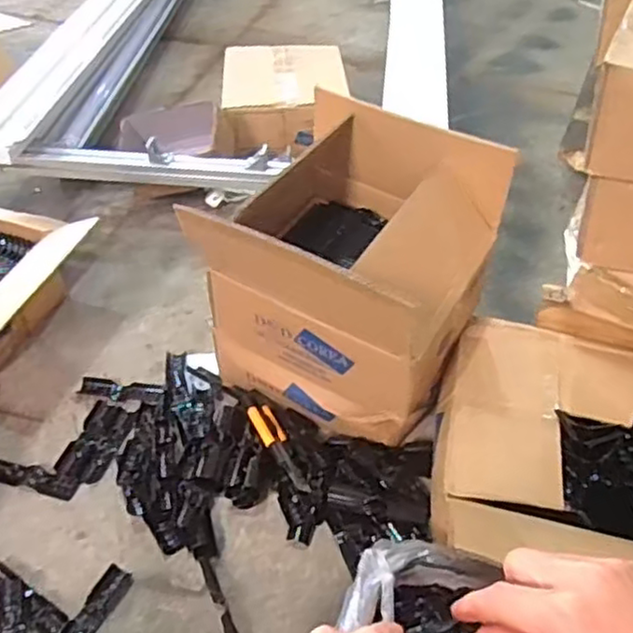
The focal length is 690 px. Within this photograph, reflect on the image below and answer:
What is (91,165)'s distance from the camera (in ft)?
4.443

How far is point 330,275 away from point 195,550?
39.8cm

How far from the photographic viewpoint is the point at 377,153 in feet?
3.139

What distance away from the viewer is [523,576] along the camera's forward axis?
382mm

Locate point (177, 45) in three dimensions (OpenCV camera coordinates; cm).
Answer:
(-39.6, -77.7, 198.4)

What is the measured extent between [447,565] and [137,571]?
388mm

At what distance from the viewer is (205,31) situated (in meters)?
2.017

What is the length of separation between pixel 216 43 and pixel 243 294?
1.352 m

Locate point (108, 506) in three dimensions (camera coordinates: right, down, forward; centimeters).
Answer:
(-27.9, 25.5, 95.3)

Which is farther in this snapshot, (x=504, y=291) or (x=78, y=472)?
(x=504, y=291)

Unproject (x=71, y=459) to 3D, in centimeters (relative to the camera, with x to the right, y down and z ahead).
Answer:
(-34.4, 20.1, 99.6)

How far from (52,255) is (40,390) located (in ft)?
0.692

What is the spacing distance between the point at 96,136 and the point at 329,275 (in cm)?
98.0

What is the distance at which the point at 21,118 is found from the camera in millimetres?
1315

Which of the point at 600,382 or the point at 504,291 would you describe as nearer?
the point at 600,382

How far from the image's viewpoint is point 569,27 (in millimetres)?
1928

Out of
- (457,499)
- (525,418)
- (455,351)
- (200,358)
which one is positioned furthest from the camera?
(200,358)

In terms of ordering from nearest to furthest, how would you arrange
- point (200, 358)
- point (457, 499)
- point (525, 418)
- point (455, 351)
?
1. point (457, 499)
2. point (525, 418)
3. point (455, 351)
4. point (200, 358)

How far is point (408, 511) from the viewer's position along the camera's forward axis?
91.9 cm

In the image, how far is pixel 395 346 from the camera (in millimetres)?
798

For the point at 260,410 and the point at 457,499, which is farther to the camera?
the point at 260,410

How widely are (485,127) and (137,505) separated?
1.328m

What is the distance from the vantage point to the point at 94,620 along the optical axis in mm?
848
